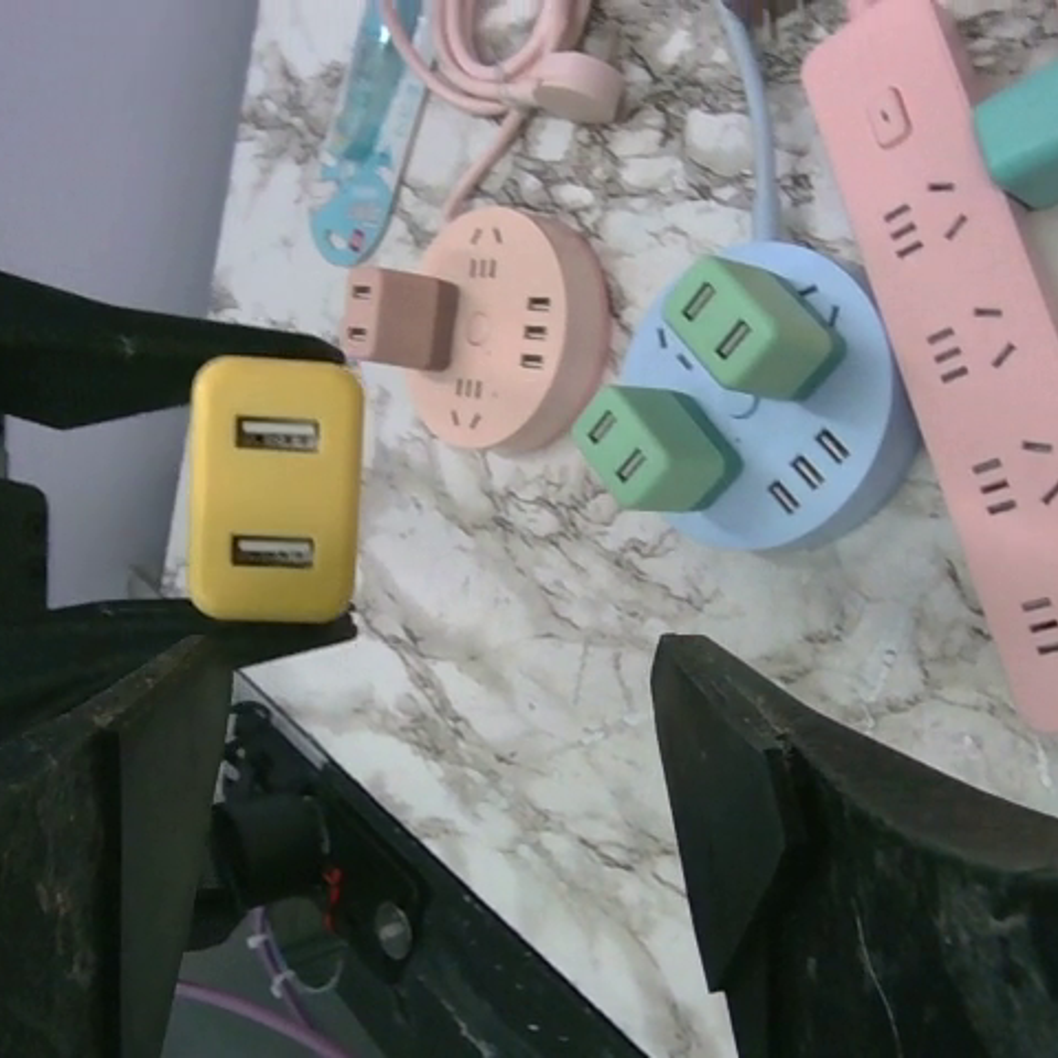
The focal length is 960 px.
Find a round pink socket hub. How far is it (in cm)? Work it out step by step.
Location: (510, 395)
Opposite edges: (501, 449), (521, 211)
Apparent span = √((521 − 501)² + (449 − 211)²) = 239 px
Actual span ≈ 10.2 cm
Distance from the camera = focal length × actual span / apparent span = 960 × 10.2 / 239 = 41.0 cm
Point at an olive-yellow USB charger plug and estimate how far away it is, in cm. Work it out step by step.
Location: (276, 408)
Opposite edges: (269, 619), (279, 359)
Apparent span = √((279 − 269)² + (619 − 359)²) = 260 px
Actual span ≈ 4.0 cm
Distance from the camera = focal length × actual span / apparent span = 960 × 4.0 / 260 = 14.8 cm
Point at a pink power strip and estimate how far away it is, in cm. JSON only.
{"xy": [1015, 430], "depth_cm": 27.2}
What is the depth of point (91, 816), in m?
0.093
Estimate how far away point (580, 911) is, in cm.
43.2
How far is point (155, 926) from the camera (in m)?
0.112
